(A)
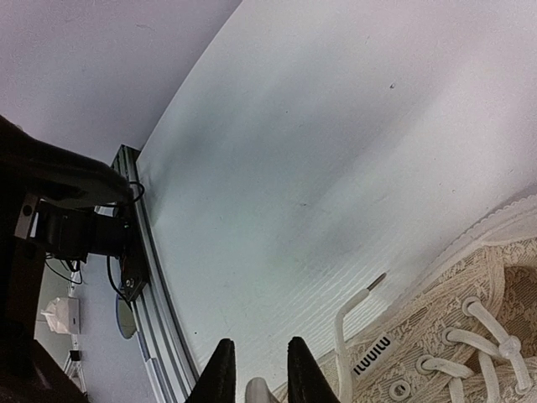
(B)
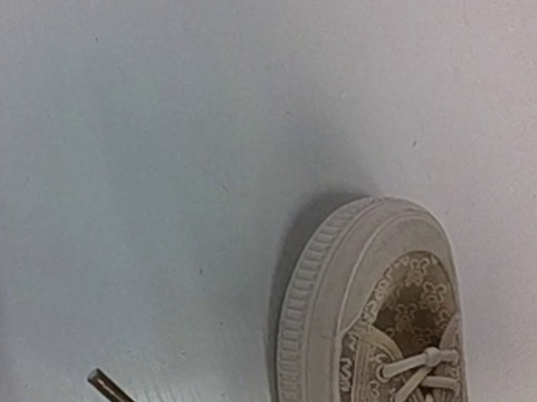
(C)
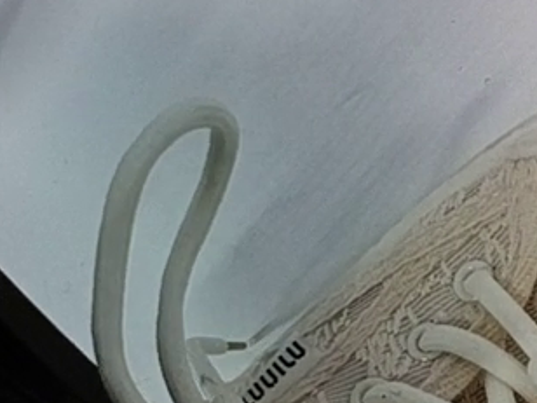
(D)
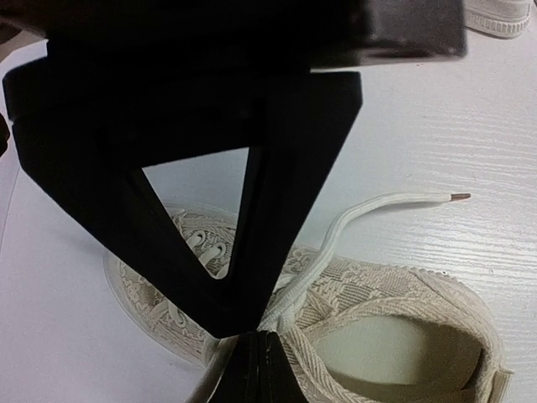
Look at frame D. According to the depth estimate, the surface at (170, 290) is 0.066 m from the camera.
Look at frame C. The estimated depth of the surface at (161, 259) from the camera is 0.248 m.
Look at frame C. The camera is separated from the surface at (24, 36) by 0.378 m.
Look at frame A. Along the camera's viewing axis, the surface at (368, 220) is 0.192 m out.
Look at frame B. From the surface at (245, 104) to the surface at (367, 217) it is 0.093 m.
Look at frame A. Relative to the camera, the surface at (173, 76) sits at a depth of 0.459 m.
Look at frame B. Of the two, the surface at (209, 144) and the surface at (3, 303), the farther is the surface at (209, 144).
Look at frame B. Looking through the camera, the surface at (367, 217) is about 0.256 m away.
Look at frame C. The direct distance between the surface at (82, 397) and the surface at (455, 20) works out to 0.159 m.
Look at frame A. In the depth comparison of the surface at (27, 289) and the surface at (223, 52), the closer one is the surface at (27, 289).
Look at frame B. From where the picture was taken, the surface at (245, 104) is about 0.290 m away.
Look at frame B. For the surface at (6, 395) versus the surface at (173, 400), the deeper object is the surface at (173, 400).
